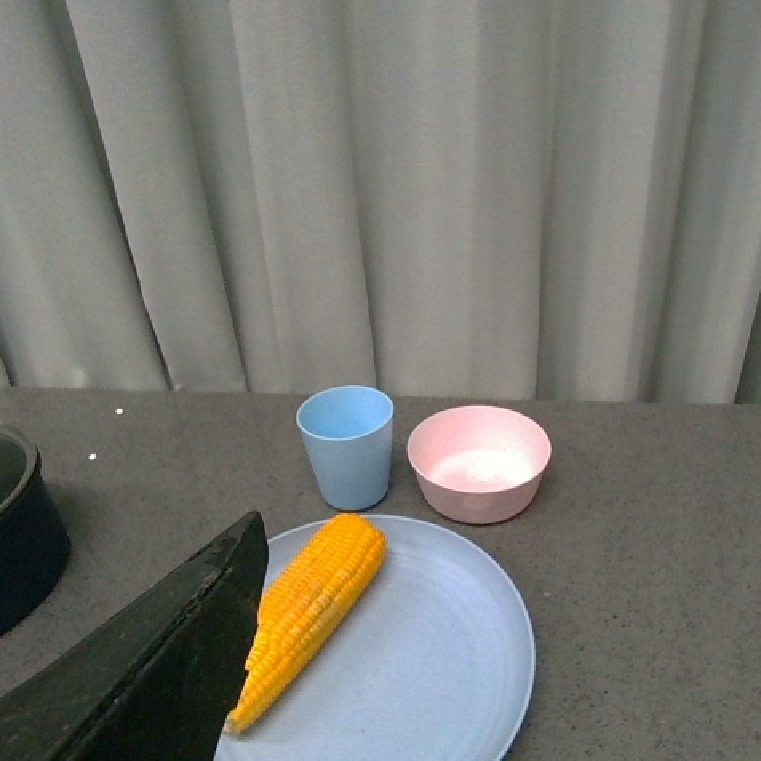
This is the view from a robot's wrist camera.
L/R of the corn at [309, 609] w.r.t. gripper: left
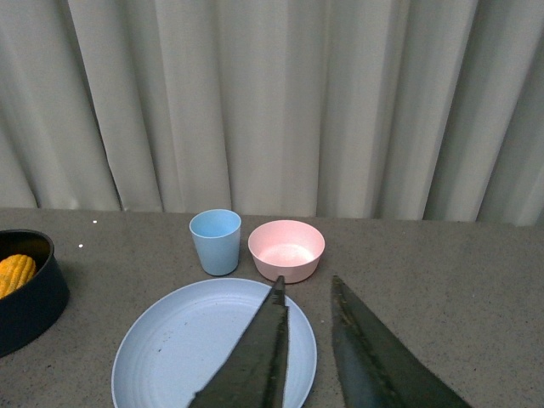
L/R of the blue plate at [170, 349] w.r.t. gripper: left
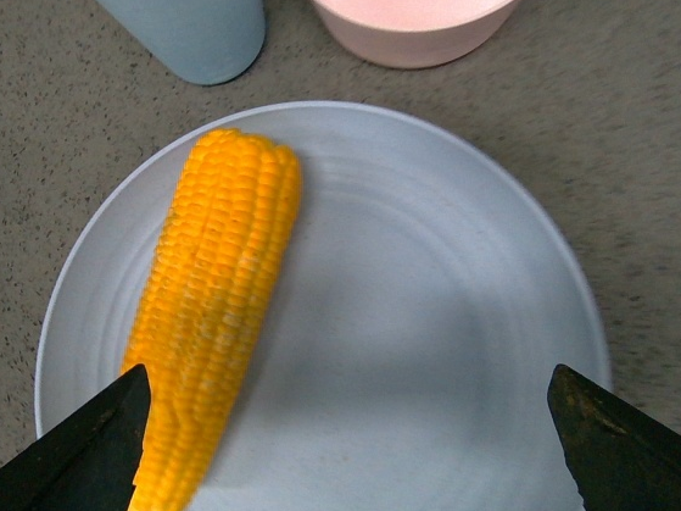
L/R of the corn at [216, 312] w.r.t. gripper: left
